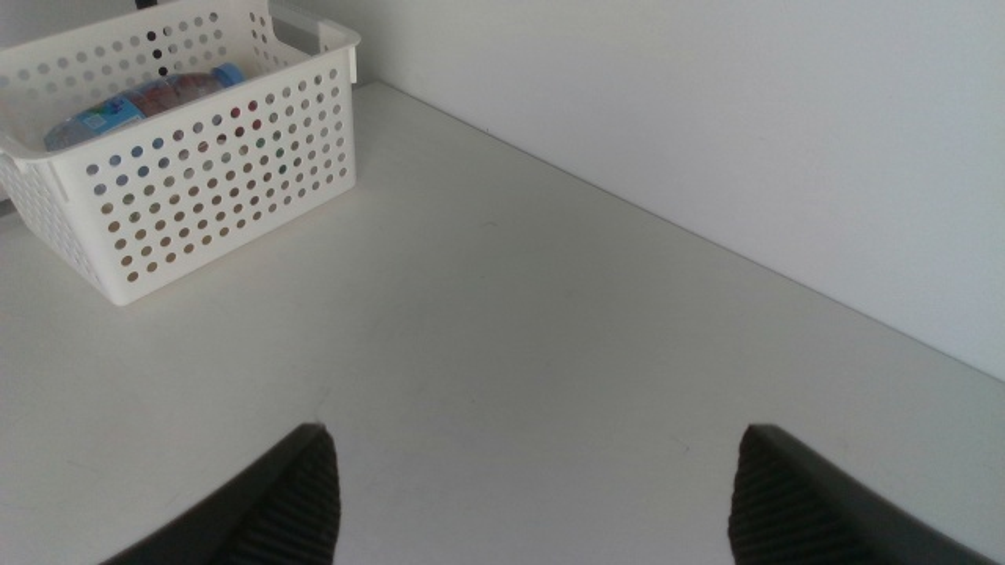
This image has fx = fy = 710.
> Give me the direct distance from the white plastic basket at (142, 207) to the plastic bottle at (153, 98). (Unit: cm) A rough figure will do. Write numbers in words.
sixteen centimetres
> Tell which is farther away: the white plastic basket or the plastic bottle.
the plastic bottle
